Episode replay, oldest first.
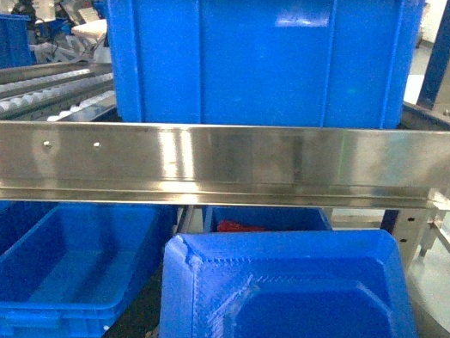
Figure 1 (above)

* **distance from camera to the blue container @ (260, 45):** 0.36 meters.
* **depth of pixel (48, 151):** 0.41 meters.
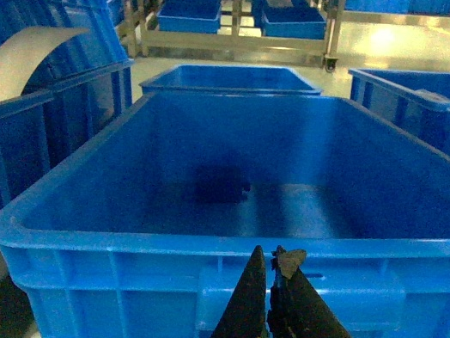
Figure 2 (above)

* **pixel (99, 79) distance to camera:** 0.78 meters.
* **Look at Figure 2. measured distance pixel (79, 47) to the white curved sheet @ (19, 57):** 0.20 meters.
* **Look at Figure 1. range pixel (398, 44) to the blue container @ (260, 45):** 0.14 meters.
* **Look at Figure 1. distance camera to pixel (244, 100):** 0.38 meters.
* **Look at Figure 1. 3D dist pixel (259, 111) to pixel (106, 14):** 0.18 meters.
